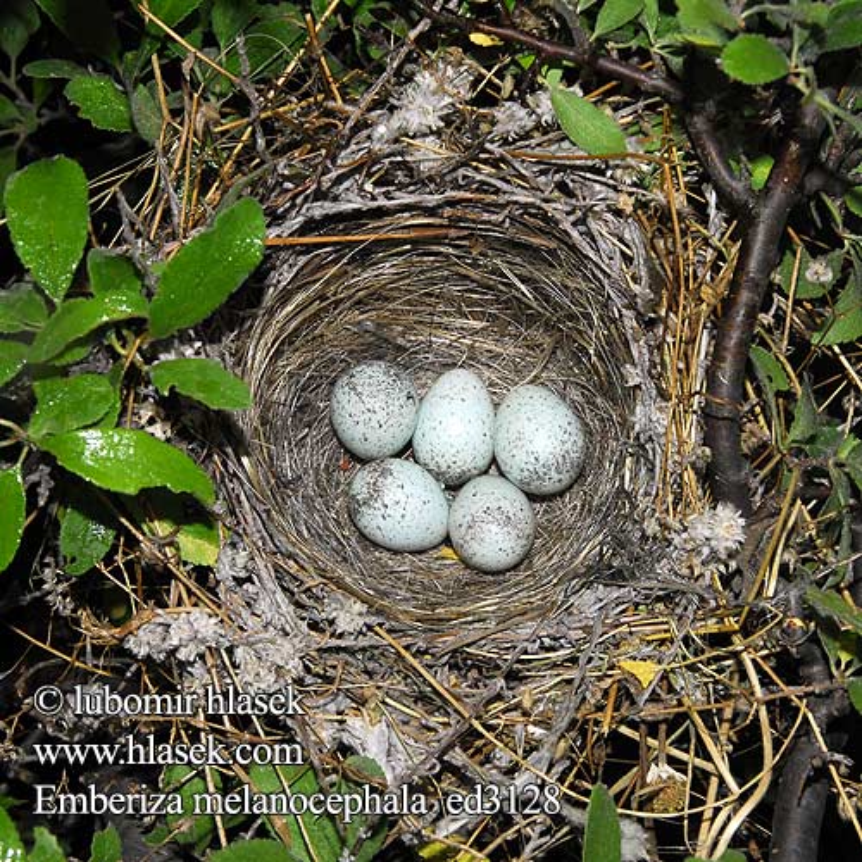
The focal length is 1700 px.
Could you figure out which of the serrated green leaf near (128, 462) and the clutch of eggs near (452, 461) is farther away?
clutch of eggs
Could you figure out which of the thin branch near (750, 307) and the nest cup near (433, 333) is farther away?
nest cup
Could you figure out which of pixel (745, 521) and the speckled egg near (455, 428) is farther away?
speckled egg near (455, 428)
